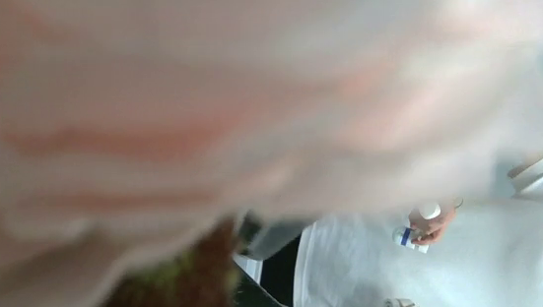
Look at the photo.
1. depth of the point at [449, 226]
Looks like 896 millimeters.
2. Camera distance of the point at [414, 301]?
It's about 873 millimeters away.
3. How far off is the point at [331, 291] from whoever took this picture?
Looks like 970 millimeters.
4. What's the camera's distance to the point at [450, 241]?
It's about 883 millimeters away.
